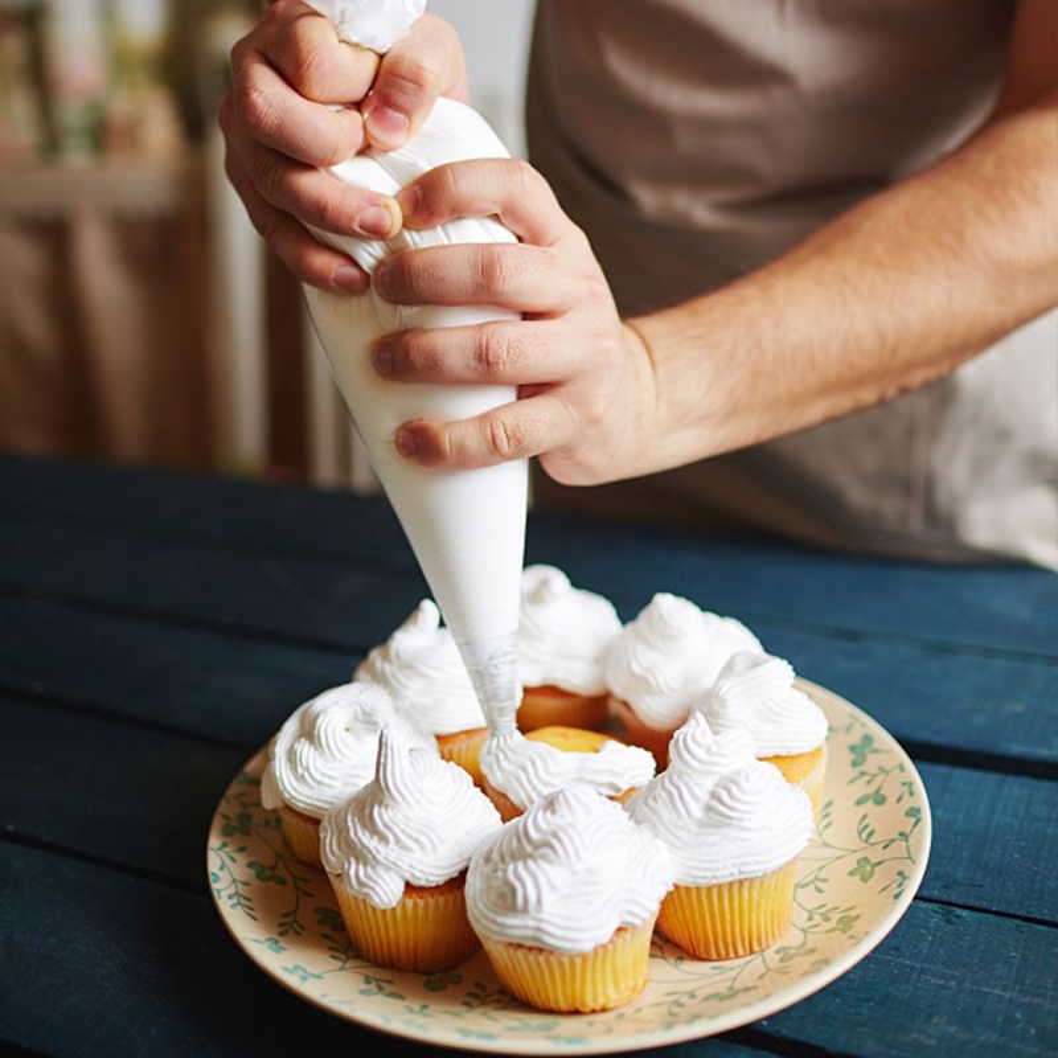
What would the cupcake at (407, 857) measure tip to tip? Answer: 0.08 meters
Find the true width of the frosting swirl at (568, 873). Answer: 0.07 meters
The cupcake paper liner at (575, 972) — depth? Answer: 0.61 meters
